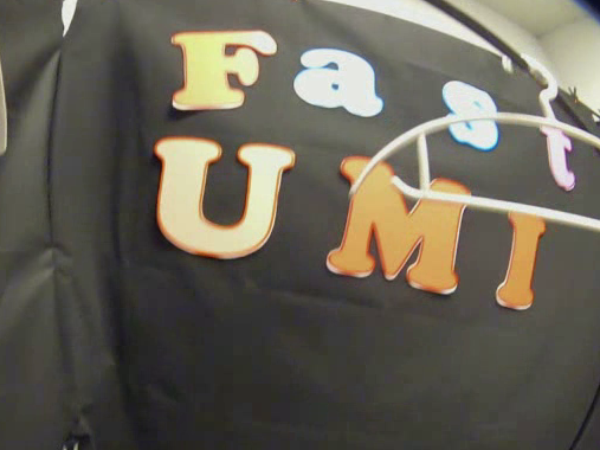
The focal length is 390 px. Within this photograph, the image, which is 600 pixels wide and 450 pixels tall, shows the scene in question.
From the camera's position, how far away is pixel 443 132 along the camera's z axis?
0.996 meters

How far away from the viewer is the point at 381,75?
104.5 centimetres

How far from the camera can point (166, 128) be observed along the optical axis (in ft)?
3.128

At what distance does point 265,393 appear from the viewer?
0.832m

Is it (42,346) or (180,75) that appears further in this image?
(180,75)

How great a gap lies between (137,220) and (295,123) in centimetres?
51.2

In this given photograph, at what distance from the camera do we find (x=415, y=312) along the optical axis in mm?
890

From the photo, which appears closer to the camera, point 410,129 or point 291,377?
point 291,377

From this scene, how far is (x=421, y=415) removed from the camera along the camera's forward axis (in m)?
0.838

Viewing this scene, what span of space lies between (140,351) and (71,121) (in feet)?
2.429

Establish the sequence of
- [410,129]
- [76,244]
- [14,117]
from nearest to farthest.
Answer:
1. [14,117]
2. [76,244]
3. [410,129]

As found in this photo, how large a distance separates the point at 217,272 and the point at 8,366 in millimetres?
566

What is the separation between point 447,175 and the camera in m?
0.969

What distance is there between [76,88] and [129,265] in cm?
60.7

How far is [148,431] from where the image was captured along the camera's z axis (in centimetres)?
81.1

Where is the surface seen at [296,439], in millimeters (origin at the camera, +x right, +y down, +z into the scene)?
(32, 589, 810)

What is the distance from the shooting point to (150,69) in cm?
96.4

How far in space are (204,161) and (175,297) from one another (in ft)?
1.323

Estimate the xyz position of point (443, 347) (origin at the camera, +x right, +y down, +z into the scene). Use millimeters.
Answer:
(385, 311, 874)

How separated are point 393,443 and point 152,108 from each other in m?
1.194

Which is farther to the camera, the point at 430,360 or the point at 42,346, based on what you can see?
the point at 430,360

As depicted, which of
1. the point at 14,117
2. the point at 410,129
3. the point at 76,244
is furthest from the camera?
the point at 410,129

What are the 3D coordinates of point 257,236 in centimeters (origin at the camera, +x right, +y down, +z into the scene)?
(-10.3, 3.1, 91.4)
